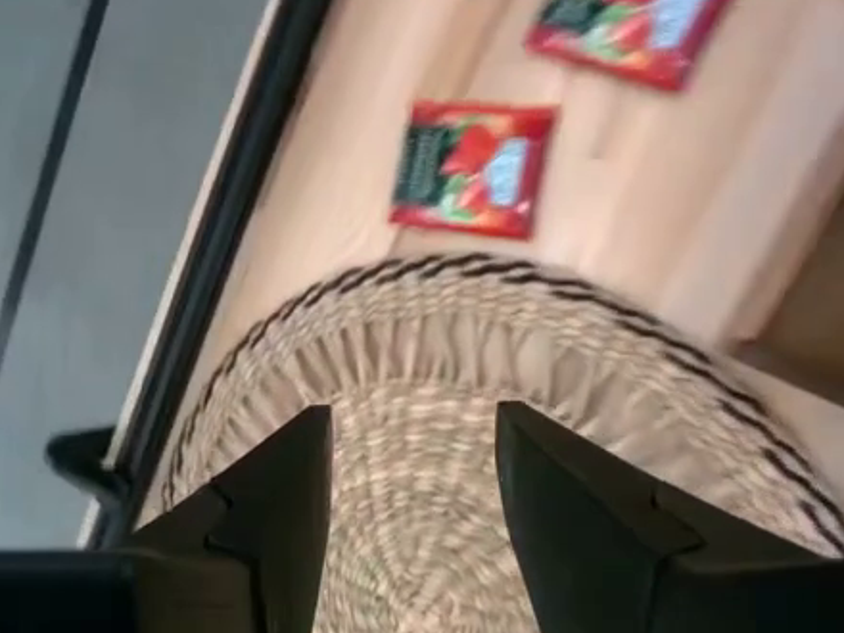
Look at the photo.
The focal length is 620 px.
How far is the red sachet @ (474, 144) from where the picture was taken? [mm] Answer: Roughly 306mm.
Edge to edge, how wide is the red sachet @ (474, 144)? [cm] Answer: Roughly 7cm.
